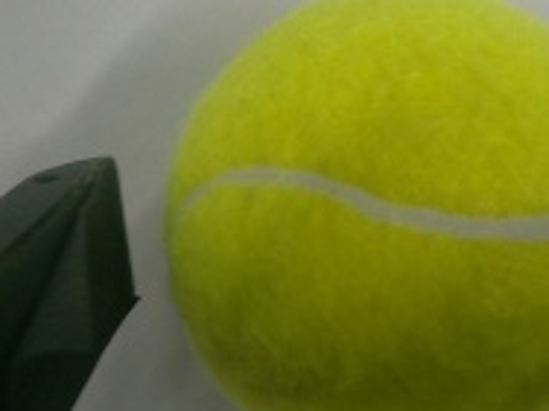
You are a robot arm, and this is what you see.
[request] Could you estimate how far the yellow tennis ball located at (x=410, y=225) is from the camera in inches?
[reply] About 2.9 inches
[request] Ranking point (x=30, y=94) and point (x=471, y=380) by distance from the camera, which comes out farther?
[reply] Point (x=30, y=94)
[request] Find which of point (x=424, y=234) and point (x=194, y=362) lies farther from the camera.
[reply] Point (x=194, y=362)
